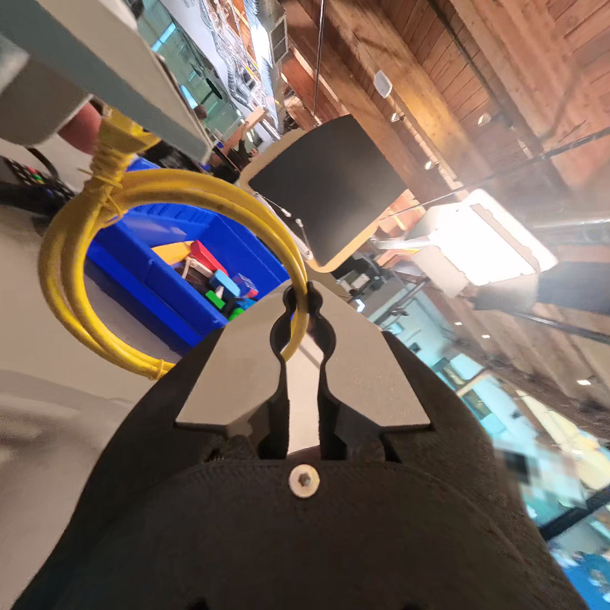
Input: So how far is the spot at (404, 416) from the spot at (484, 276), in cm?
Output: approx. 76.8 centimeters
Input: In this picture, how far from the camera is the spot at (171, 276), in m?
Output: approx. 0.229 meters
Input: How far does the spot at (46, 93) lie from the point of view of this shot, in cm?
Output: approx. 9.1 centimeters
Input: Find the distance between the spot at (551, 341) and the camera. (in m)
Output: approx. 4.591 meters
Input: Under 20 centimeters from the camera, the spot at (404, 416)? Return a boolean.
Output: true
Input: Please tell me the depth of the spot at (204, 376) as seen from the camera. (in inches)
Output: approx. 3.0 inches
